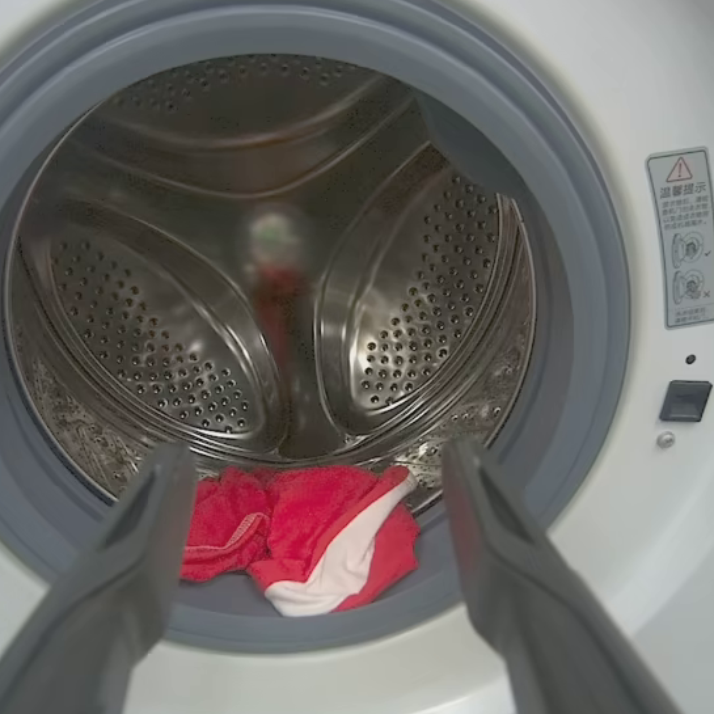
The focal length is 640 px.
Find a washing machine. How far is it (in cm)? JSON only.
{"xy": [4, 189], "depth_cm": 25.9}
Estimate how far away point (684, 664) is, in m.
0.378
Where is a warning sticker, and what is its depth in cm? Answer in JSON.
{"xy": [679, 169], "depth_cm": 27.4}
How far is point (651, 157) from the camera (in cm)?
27.2
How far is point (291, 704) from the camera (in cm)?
39.3
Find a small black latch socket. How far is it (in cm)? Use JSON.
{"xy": [685, 392], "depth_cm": 32.1}
